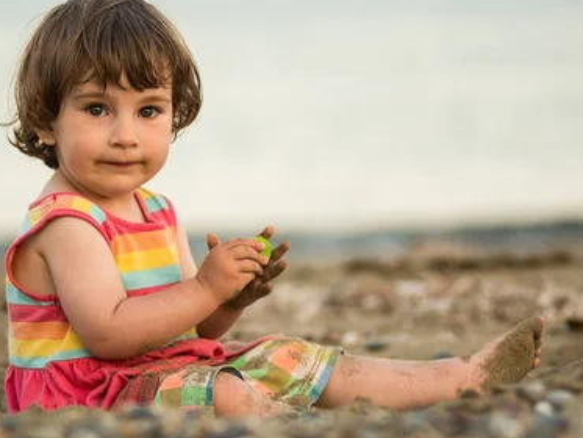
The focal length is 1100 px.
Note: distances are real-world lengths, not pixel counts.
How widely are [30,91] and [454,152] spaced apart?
33.1 feet

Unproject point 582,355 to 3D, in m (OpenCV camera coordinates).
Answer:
(1.25, 0.59, 4.83)

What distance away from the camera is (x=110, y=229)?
156 inches

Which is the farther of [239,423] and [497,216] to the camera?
[497,216]

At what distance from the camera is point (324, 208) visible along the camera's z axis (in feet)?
38.2

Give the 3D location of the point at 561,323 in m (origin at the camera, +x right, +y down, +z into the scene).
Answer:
(1.34, 0.52, 5.54)

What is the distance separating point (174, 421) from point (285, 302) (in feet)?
12.7

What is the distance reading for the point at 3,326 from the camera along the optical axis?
6.06 meters

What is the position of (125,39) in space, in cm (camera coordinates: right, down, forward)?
(-58, -63, 387)

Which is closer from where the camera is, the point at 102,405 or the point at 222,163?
the point at 102,405

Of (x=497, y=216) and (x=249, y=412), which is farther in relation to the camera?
(x=497, y=216)

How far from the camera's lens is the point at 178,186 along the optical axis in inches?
483

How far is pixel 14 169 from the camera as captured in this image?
1291cm

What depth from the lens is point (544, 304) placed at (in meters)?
6.36

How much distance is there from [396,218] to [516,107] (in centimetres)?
480

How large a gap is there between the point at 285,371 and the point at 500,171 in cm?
914

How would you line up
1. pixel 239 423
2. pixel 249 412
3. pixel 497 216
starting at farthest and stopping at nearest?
pixel 497 216
pixel 249 412
pixel 239 423

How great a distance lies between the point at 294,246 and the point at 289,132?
441 centimetres

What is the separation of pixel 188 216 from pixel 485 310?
5463 millimetres

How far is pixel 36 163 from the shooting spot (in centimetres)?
1350

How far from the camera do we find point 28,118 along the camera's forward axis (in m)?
4.05

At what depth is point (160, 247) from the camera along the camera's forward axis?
13.5ft

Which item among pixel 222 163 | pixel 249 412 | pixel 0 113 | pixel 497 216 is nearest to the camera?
pixel 249 412
